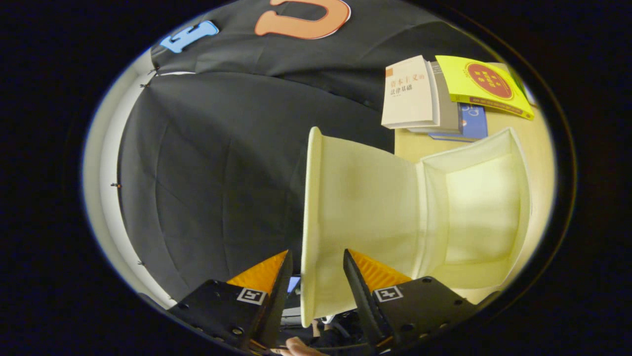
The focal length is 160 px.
<question>does the point at column 398, row 146 sit closer to the lens than the point at column 210, row 196 does</question>
<answer>Yep.</answer>
<question>How far apart are the point at column 243, row 73 and the point at column 234, row 228 in real space, point to point? I need it in mm. A rough figure will do.</question>
<answer>My estimate is 884 millimetres.</answer>
<question>Now determine: the point at column 428, row 124 or the point at column 243, row 73, which is farther from the camera?</question>
<answer>The point at column 243, row 73 is deeper.</answer>
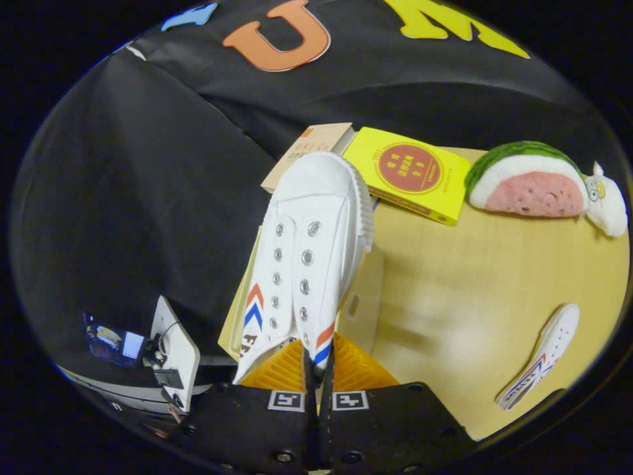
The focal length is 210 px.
<question>does the pale storage box at column 362, row 300 sit closer to the lens than the yellow book at column 409, row 175 does</question>
<answer>Yep.</answer>
<question>How far apart are the tan book at column 310, row 148 and the pale storage box at column 362, row 300 in real space, point to point? I need it in mm. A rough figure will do.</question>
<answer>My estimate is 446 millimetres.</answer>
<question>Now determine: the worktop at column 491, row 283 or the point at column 344, row 355, which is farther from the camera?</question>
<answer>The worktop at column 491, row 283 is deeper.</answer>
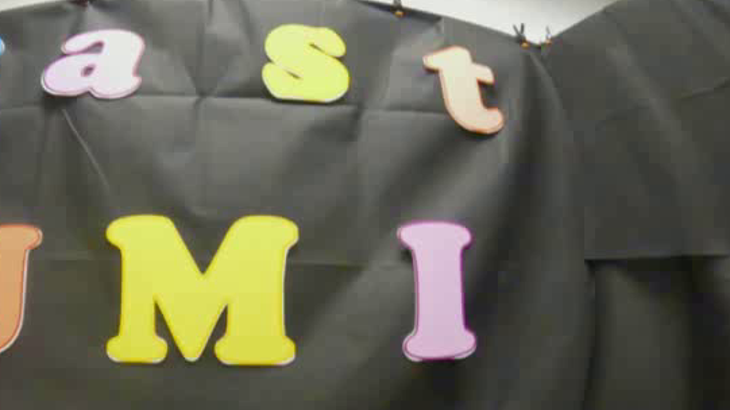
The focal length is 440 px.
<question>does the point at column 70, row 328 sit closer to the lens than the point at column 234, row 162 does</question>
<answer>Yep.</answer>
<question>How far apart are the point at column 70, row 328 and the point at column 178, row 182 in real space, point to point? I need it in mm. A rough figure will do.</question>
<answer>My estimate is 381 millimetres.</answer>
<question>Now determine: the point at column 42, row 221 or the point at column 490, row 312, which is farther from the camera?</question>
<answer>The point at column 490, row 312 is deeper.</answer>
